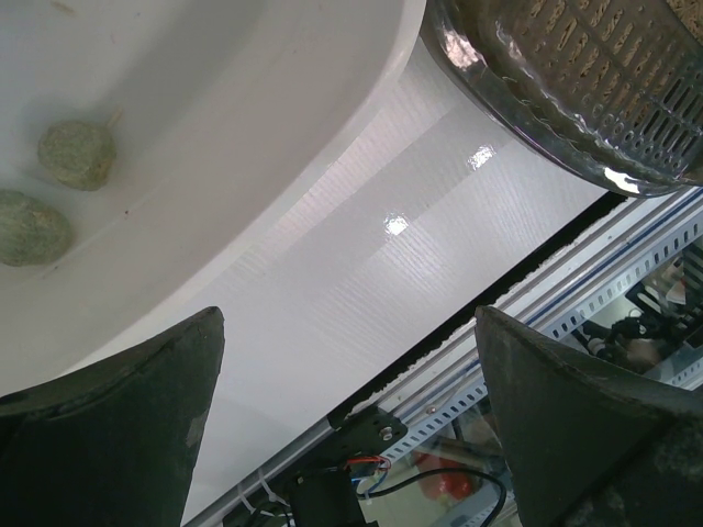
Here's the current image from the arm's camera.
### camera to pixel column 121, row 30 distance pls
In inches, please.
It's 6.7 in away.

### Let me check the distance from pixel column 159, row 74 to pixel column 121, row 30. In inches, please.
The distance is about 0.8 in.

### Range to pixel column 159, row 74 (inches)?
About 7.2 in.

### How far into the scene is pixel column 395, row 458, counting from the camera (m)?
It's roughly 0.479 m from the lens.

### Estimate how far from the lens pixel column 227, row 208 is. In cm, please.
It's about 16.8 cm away.

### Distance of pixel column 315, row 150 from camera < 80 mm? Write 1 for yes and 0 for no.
0

